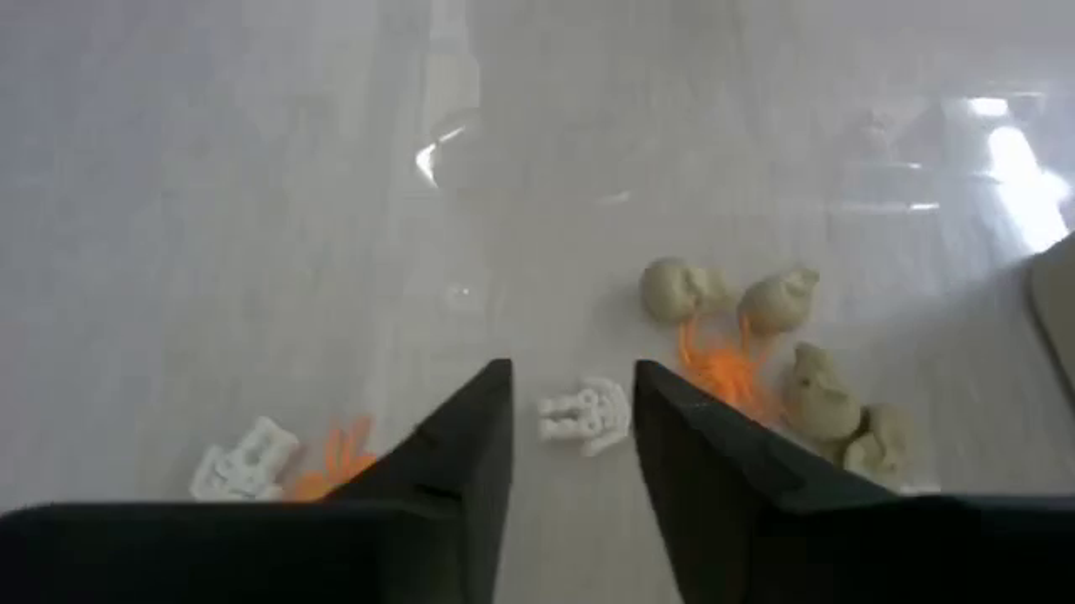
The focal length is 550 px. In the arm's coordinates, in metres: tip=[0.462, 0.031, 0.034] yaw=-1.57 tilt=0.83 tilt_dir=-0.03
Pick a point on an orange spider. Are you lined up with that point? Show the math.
Orange spider: pixel (723, 368)
Where the gripper would land if lowered vertically: (573, 429)
Error right in the picture ~ 0.040 m
Error up in the picture ~ 0.017 m
Picture right, in the arm's axes = (cos(yaw), sin(yaw)) = (cos(-1.57), sin(-1.57)) = (0.001, -1.000)
Picture up, in the arm's axes = (-sin(yaw), cos(yaw)) = (1.000, 0.001)
Move = error right * picture right + error up * picture up = 0.040 * (0.001, -1.000) + 0.017 * (1.000, 0.001) = (0.017, -0.040) m
Goal = tip + move = (0.462, 0.031) + (0.017, -0.040) = (0.479, -0.009) m
Length of the move = sqrt(0.017**2 + (-0.040)**2) = 0.043 m
Lined up (within 0.02 m)? 0.043 >= 0.02, so no
